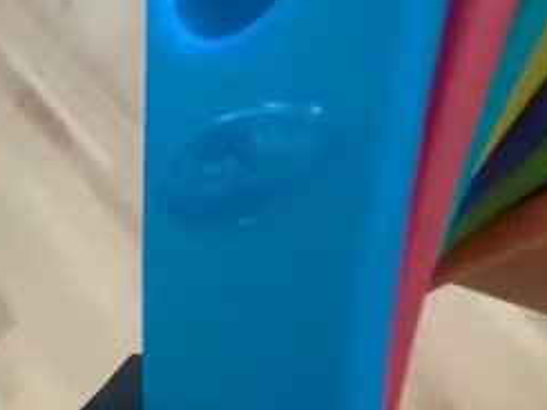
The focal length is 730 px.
Input: If you measured from the camera, would the surface at (244, 393) or the surface at (117, 134) be closer?
Output: surface at (244, 393)
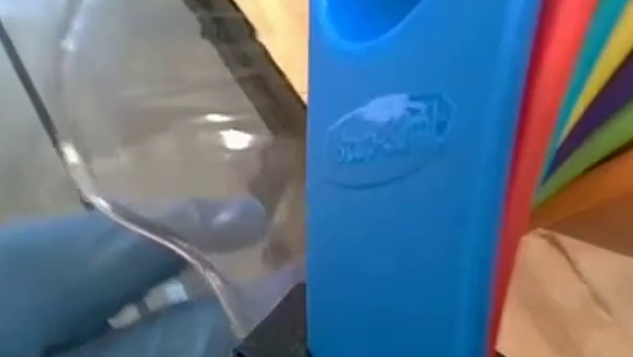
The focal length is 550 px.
Input: If you measured from the camera, would the surface at (16, 51) or the surface at (378, 250) be closer?
Output: surface at (378, 250)
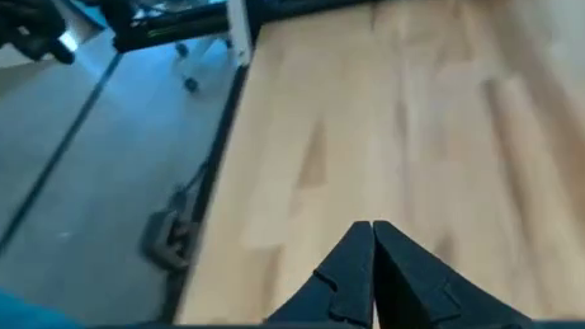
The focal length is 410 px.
Input: If you measured from the camera, would the surface at (109, 55) or the surface at (231, 198) be closer?
Output: surface at (231, 198)
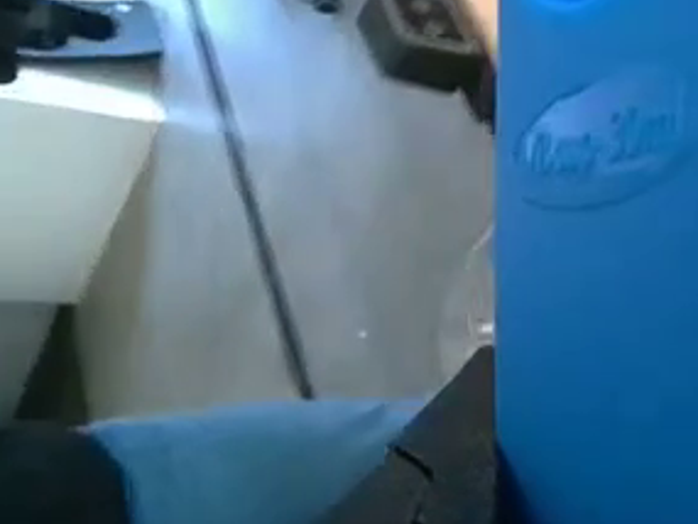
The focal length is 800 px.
Input: If you measured from the camera, would the surface at (625, 270) or the surface at (481, 187) be closer?
Output: surface at (625, 270)
